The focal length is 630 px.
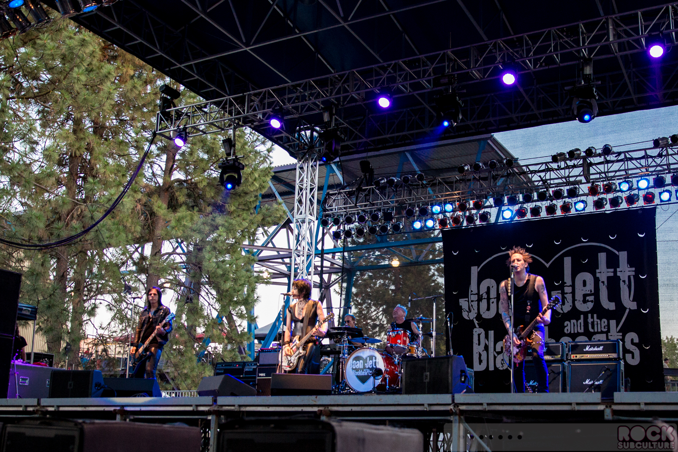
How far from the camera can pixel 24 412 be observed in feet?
19.9

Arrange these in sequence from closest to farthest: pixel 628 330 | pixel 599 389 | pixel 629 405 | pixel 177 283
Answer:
pixel 629 405, pixel 599 389, pixel 628 330, pixel 177 283

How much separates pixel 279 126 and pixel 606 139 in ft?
26.2

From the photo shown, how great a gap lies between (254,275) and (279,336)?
21.6 feet

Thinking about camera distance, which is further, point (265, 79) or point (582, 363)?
point (265, 79)

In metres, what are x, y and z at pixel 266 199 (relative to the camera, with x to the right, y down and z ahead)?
(-2.62, -0.97, 22.72)

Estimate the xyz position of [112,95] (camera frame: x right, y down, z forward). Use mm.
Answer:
(-4342, -2499, 12047)

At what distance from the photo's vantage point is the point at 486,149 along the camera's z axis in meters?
16.6

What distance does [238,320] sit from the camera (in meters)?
15.6

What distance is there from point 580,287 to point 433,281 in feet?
15.5

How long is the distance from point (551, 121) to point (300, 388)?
8.84 meters

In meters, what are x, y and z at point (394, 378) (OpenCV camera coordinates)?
(0.90, 2.48, 10.16)

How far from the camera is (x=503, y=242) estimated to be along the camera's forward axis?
1436cm

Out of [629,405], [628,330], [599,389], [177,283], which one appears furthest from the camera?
[177,283]

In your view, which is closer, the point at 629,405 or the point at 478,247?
the point at 629,405

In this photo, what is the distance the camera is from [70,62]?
11.8 m

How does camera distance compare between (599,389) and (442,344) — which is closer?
(599,389)

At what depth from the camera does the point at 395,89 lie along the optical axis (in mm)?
11844

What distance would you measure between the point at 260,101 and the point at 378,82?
242 cm

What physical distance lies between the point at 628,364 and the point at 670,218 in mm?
3614

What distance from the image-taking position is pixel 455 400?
15.2 feet

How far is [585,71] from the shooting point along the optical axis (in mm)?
9984

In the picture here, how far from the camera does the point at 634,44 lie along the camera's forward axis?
9.87 m
